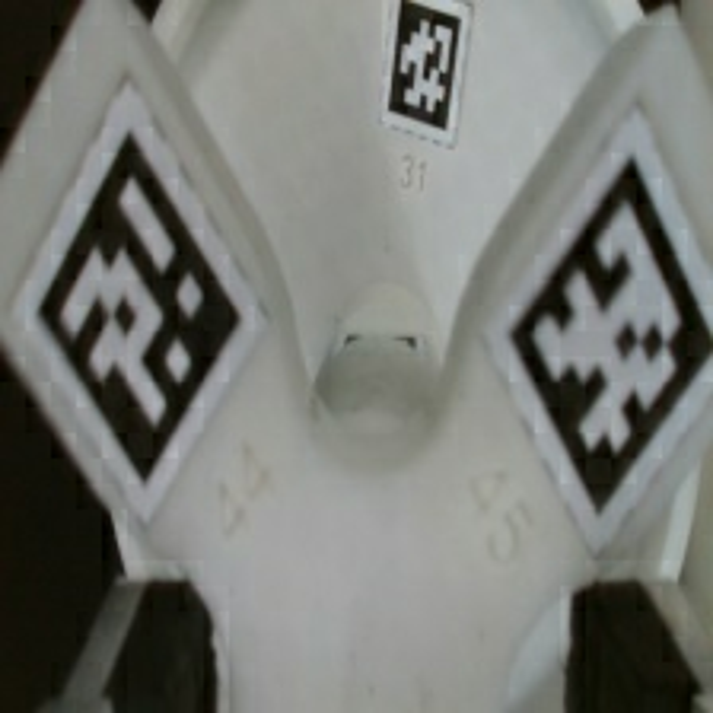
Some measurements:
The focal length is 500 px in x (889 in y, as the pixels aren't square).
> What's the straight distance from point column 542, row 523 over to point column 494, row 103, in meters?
About 0.116 m
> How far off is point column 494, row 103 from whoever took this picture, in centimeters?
About 16.6 cm
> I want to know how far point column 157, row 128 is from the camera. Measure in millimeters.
About 67 mm
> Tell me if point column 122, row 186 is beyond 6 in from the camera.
No
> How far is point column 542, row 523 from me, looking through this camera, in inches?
About 2.7 in
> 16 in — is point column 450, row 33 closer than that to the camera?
Yes
